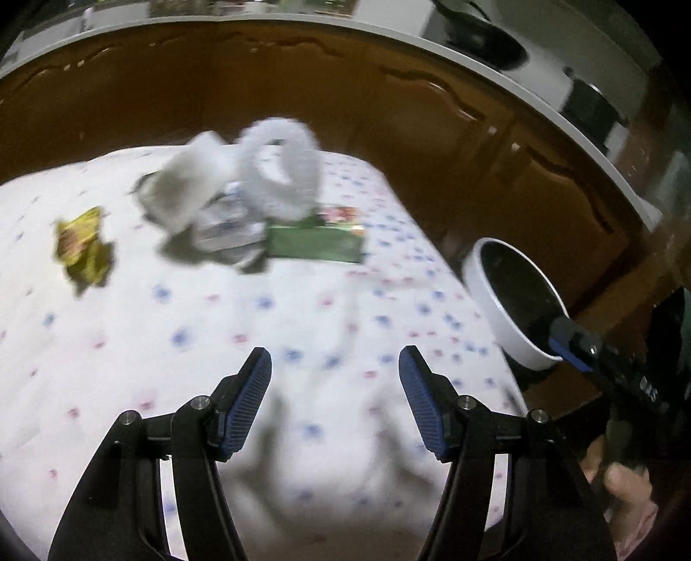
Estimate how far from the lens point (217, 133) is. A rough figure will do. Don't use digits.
One hundred fourteen centimetres

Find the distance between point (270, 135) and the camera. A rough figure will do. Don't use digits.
Seventeen centimetres

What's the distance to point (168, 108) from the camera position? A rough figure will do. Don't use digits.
Ninety-four centimetres

